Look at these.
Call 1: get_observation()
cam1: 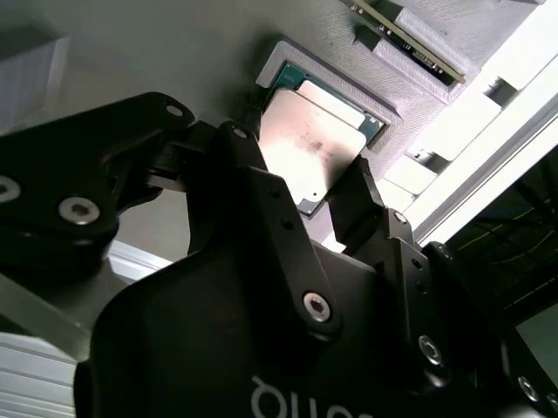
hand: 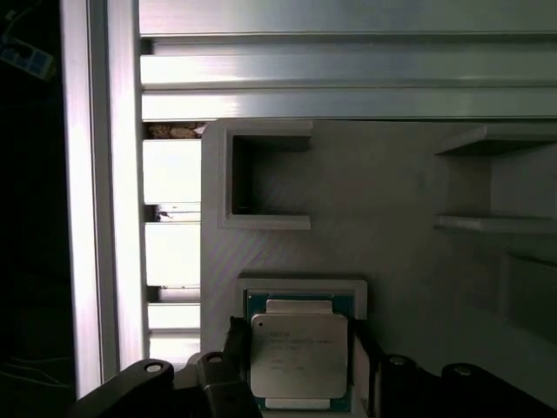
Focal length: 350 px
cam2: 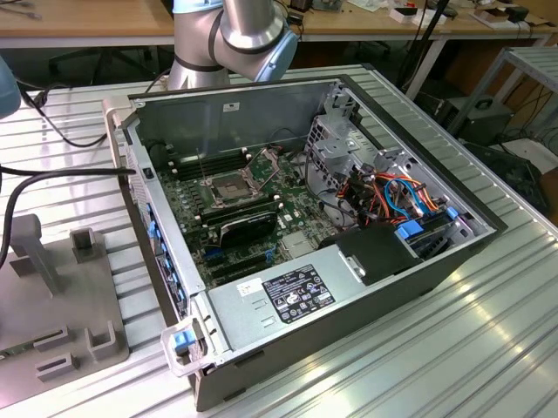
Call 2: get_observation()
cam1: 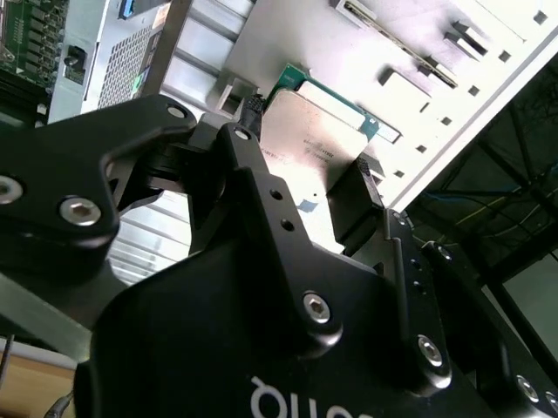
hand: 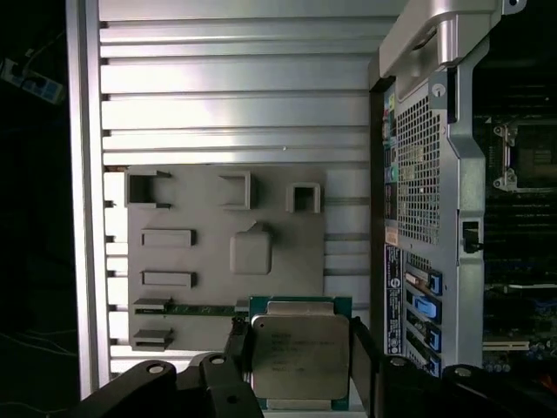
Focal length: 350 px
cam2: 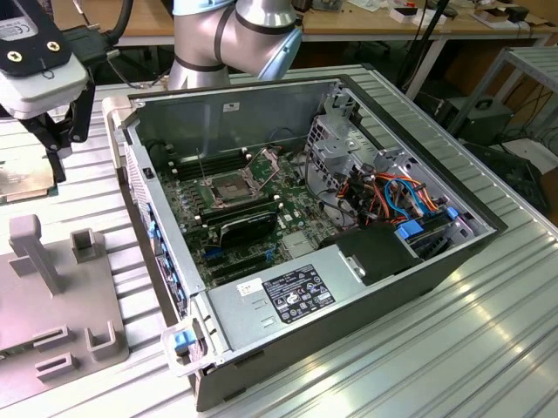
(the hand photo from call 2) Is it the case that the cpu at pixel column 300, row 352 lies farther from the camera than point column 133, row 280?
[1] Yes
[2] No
[2]
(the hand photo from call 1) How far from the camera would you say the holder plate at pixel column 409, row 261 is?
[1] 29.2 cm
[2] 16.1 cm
[2]
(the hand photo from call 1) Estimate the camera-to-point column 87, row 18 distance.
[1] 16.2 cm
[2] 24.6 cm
[1]
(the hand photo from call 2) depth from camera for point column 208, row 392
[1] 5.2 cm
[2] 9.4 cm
[2]
